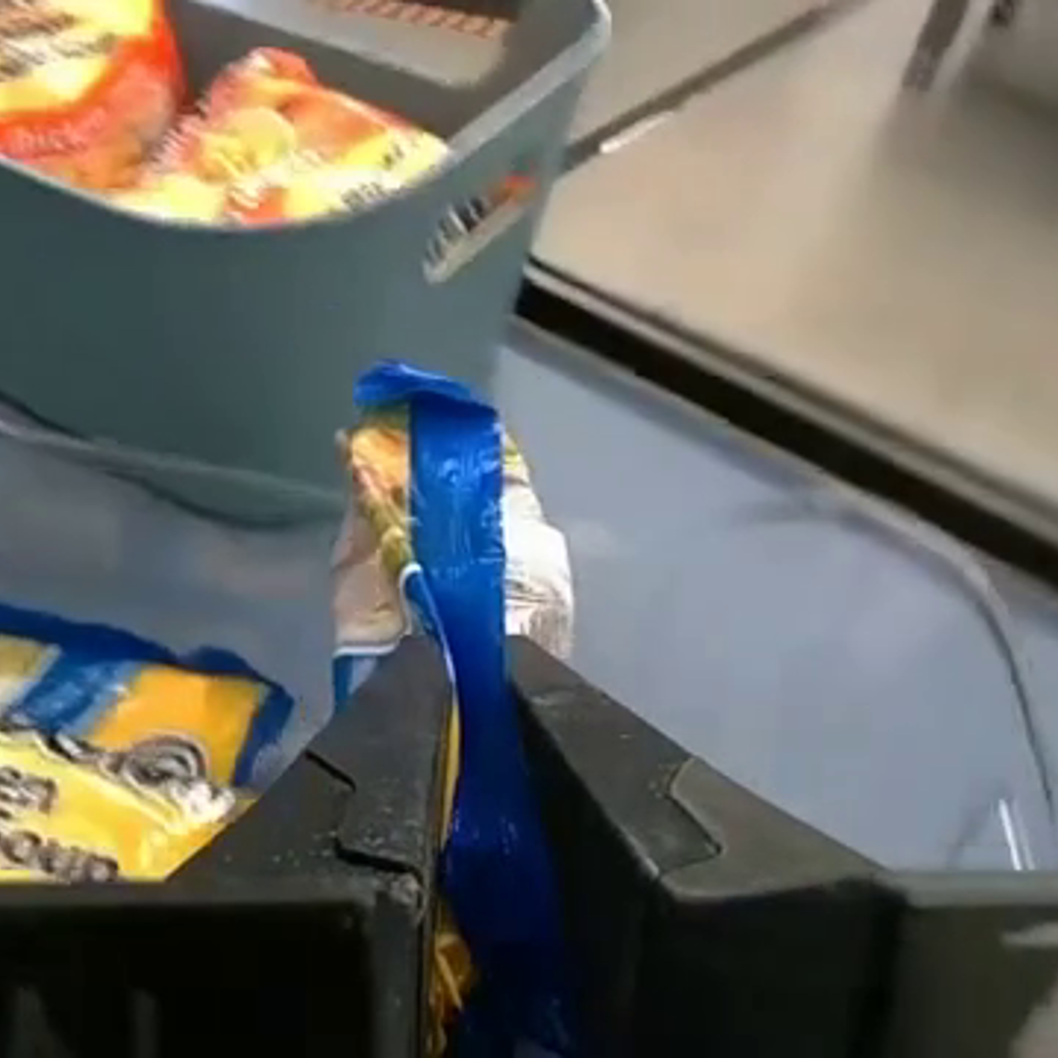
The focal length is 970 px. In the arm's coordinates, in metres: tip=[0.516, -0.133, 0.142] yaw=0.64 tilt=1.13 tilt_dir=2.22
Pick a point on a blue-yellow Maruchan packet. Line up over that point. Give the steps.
Blue-yellow Maruchan packet: at (454, 589)
Where the gripper would land: (457, 1047)
Gap right in the picture ~ -0.004 m
Gap up in the picture ~ 0.010 m
Picture right, in the arm's axes = (cos(yaw), sin(yaw)) = (cos(0.64), sin(0.64)) = (0.802, 0.597)
Picture up, in the arm's axes = (-sin(yaw), cos(yaw)) = (-0.597, 0.802)
Move = gap right * picture right + gap up * picture up = -0.004 * (0.802, 0.597) + 0.010 * (-0.597, 0.802) = (-0.009, 0.006) m
Target = tip + move = (0.516, -0.133) + (-0.009, 0.006) = (0.507, -0.127) m
Distance to move = sqrt((-0.009)**2 + 0.006**2) = 0.011 m
Lined up already (within 0.02 m)? 0.011 < 0.02, so yes
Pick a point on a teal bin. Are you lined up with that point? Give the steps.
Teal bin: at (339, 265)
Where the gripper would land: (457, 1047)
Gap right in the picture ~ -0.024 m
Gap up in the picture ~ 0.132 m
Picture right, in the arm's axes = (cos(yaw), sin(yaw)) = (cos(0.64), sin(0.64)) = (0.802, 0.597)
Picture up, in the arm's axes = (-sin(yaw), cos(yaw)) = (-0.597, 0.802)
Move = gap right * picture right + gap up * picture up = -0.024 * (0.802, 0.597) + 0.132 * (-0.597, 0.802) = (-0.098, 0.092) m
Target = tip + move = (0.516, -0.133) + (-0.098, 0.092) = (0.418, -0.041) m
Distance to move = sqrt((-0.098)**2 + 0.092**2) = 0.134 m
Lined up (within 0.02 m)? 0.134 >= 0.02, so no
